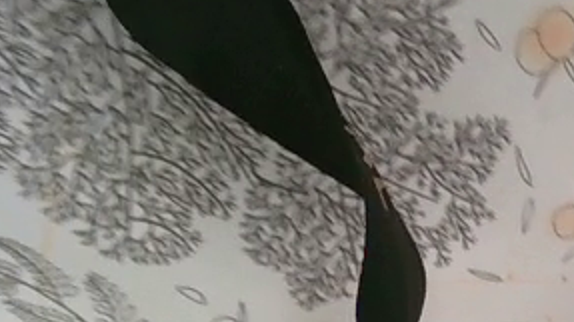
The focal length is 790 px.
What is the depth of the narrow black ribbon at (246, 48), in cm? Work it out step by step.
Real size ≈ 2.3 cm
Edge pixels: (196, 86), (295, 12)
Size in pixels = √((295 - 196)² + (86 - 12)²) = 124 px
Distance = focal length · real size / size in pixels = 790 · 2.3 / 124 = 14.7 cm
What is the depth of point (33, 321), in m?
0.153
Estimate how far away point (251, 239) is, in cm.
16.1
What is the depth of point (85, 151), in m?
0.143
